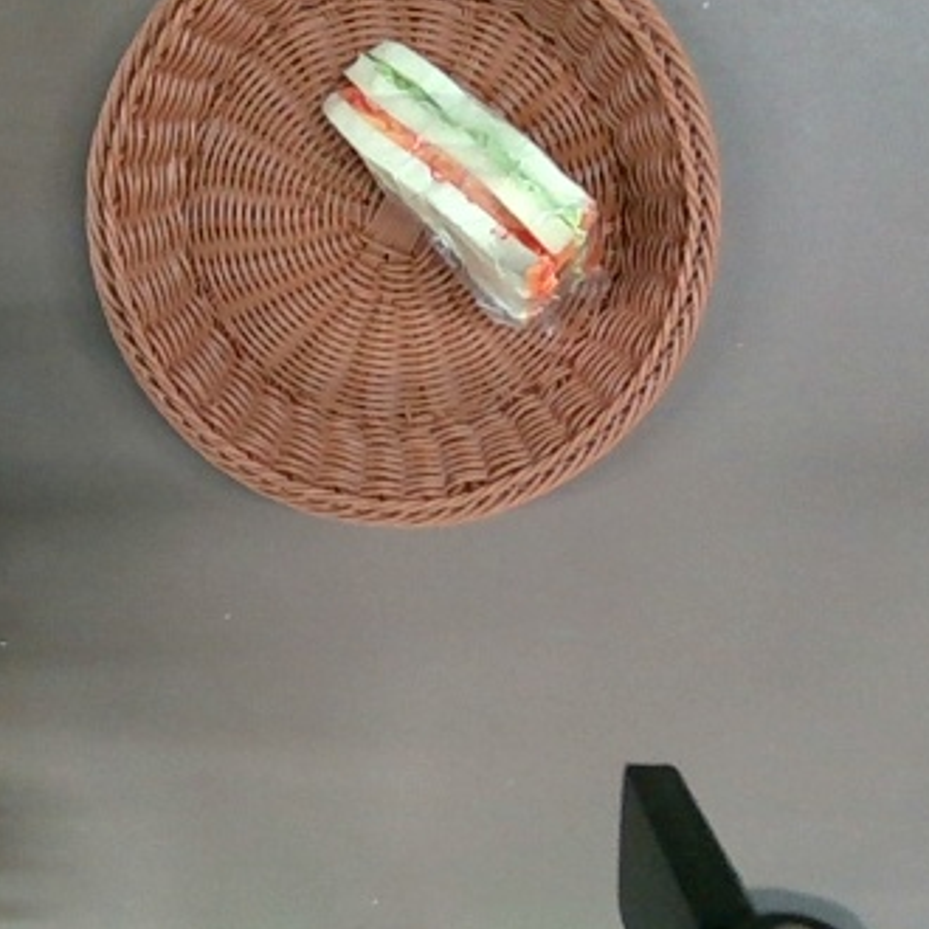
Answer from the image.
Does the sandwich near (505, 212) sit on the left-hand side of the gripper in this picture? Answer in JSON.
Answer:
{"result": false}
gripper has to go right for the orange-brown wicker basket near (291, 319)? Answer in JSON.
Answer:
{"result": false}
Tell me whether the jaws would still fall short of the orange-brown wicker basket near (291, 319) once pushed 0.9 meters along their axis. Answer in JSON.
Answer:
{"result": false}
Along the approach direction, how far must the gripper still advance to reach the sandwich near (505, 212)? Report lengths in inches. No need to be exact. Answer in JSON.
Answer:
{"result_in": 12}
